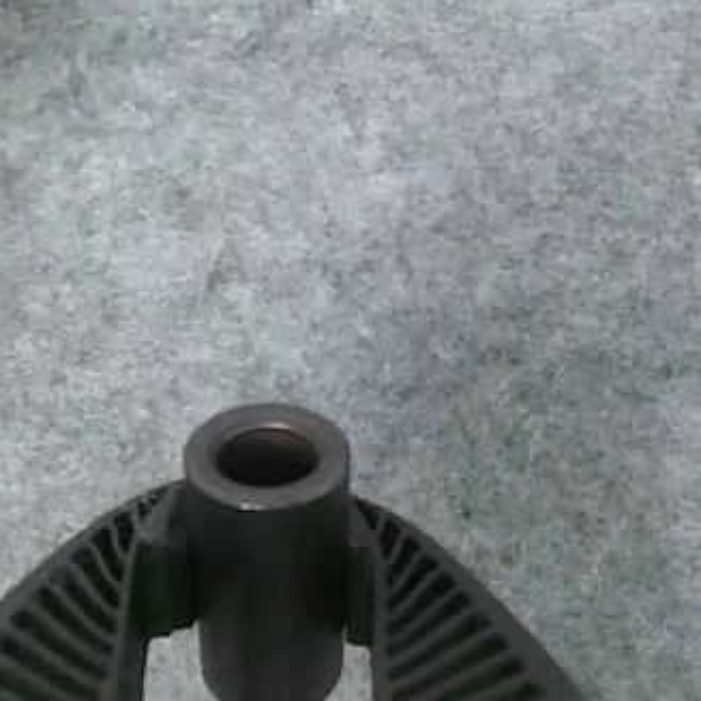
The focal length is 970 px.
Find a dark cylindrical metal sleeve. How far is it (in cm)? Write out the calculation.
Position in the image: (260, 517)
Opposite edges: (194, 561), (348, 561)
Span in pixels = 348 − 194 = 154 px
Actual span ≈ 1.8 cm
Distance = focal length × actual span / span in pixels = 970 × 1.8 / 154 = 11.3 cm
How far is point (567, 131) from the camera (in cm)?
24.6
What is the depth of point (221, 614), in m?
0.118
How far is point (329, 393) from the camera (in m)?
0.228
